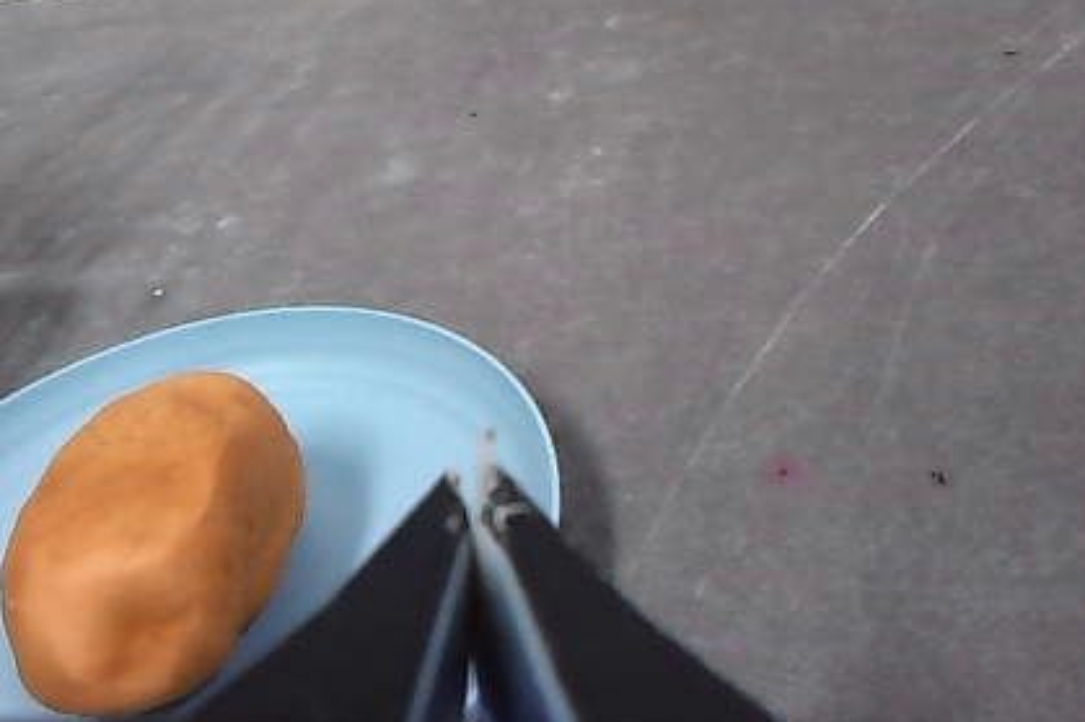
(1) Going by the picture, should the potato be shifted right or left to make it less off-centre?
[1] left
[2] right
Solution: [2] right
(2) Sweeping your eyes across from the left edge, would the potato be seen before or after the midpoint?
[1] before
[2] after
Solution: [1] before
